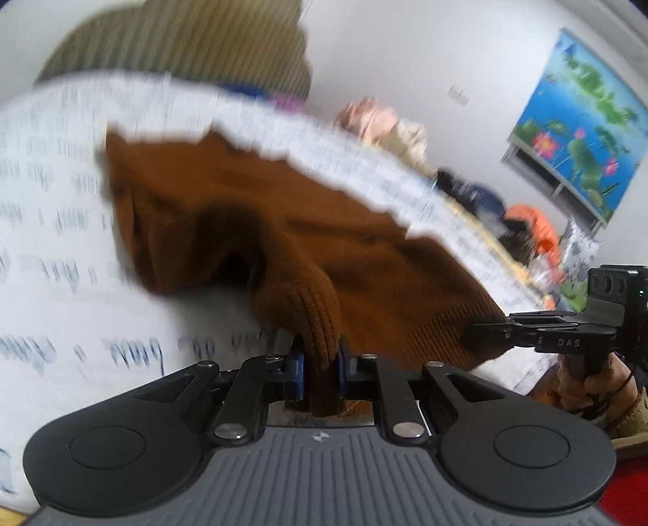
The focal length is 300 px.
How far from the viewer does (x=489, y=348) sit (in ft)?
0.768

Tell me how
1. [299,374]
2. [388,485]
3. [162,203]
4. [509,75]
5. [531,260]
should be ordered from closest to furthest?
[388,485]
[299,374]
[162,203]
[531,260]
[509,75]

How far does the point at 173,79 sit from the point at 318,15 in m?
1.341

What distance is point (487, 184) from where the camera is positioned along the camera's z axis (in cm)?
209.4

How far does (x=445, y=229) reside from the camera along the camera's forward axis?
25.21 inches

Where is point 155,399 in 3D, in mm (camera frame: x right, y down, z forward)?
(-48, 38, 73)

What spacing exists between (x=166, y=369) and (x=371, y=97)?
101.43 inches

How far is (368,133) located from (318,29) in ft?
4.600

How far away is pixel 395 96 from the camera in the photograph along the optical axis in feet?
6.963

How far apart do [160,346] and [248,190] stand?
24.3 centimetres

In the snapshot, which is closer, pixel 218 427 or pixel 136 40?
pixel 218 427

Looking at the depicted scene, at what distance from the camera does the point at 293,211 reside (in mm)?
341

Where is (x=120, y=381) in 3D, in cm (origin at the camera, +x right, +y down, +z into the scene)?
(-10.6, 6.0, 12.7)

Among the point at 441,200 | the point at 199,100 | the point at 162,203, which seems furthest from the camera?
the point at 441,200

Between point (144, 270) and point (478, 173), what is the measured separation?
2.473 metres

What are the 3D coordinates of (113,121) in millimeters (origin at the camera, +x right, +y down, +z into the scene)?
(-310, -221, 337)

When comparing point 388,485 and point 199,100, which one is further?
point 199,100

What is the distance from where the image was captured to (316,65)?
2.163 m

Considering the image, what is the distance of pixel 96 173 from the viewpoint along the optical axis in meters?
0.244

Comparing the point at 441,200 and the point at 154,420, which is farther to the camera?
the point at 441,200

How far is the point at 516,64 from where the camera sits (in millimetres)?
1588

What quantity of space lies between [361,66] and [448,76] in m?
0.730

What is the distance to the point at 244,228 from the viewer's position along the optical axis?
6.40 inches
